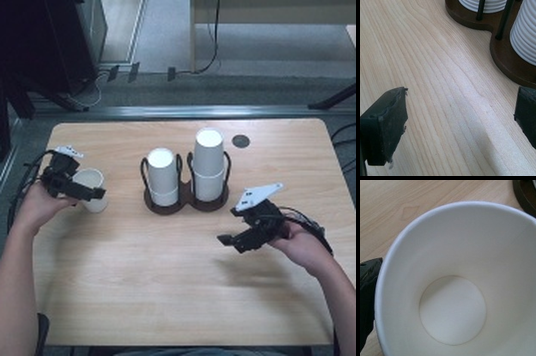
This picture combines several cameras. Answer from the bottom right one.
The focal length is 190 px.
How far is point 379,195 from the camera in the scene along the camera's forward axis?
0.559ft

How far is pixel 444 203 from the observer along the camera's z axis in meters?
0.178

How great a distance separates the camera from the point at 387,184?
0.175 metres

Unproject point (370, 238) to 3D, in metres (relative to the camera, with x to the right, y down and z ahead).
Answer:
(-0.067, -0.025, 0.158)

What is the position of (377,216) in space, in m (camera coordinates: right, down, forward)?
(-0.063, -0.046, 0.164)

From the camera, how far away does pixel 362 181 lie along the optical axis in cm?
17.2

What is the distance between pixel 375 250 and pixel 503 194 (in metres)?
0.137

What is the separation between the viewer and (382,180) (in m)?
0.175

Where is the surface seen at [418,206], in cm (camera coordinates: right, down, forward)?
(-2.7, -5.8, 17.3)

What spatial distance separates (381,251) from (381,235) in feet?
0.050

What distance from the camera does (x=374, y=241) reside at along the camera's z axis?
158mm

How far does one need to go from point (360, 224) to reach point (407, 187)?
0.187ft

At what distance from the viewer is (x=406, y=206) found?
0.561 ft

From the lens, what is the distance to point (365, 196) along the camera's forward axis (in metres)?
0.168

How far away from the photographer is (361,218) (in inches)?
6.38
